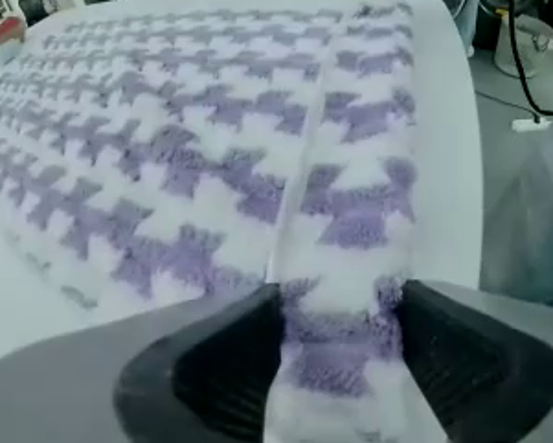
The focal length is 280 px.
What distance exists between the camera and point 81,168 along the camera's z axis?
0.161 meters

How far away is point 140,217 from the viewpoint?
14.3cm

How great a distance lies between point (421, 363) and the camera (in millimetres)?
82

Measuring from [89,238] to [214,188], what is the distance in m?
0.075

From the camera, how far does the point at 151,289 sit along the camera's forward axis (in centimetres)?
13.2

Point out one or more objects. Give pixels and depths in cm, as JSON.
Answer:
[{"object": "towel", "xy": [175, 122], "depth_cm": 15.7}]

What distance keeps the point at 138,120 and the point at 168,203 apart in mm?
64

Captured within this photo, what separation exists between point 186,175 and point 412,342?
0.410 ft

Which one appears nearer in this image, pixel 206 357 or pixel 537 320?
pixel 537 320

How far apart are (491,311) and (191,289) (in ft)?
0.370

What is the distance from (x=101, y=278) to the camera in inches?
5.48

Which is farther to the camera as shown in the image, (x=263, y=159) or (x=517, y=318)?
(x=263, y=159)

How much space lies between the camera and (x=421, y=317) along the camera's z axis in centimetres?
7.7

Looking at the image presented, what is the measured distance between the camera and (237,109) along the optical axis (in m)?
0.152

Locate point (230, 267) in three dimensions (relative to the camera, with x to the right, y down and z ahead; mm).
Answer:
(-20, 20, 125)

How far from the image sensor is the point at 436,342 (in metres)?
0.070

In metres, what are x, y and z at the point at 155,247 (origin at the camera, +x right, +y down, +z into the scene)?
(-0.058, 0.013, 0.137)

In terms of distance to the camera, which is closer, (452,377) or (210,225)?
(452,377)
